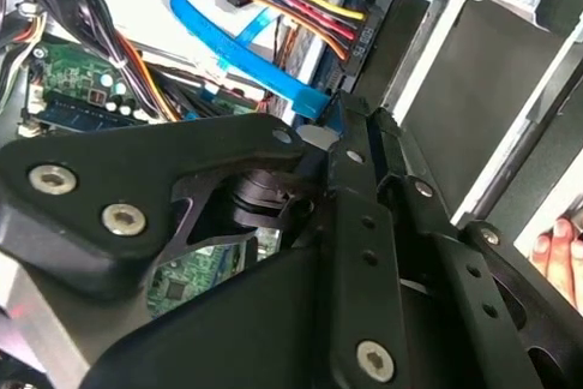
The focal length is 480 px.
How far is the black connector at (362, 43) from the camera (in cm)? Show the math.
Actual size ≈ 2.4 cm
Opposite edges: (347, 75), (379, 9)
Size in the image = √((379 − 347)² + (75 − 9)²) = 73 px
Distance = focal length × actual size ÷ size in the image = 480 × 2.4 ÷ 73 = 15.8 cm
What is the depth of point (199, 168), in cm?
8.8
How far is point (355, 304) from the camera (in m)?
0.070
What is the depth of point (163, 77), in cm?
26.5
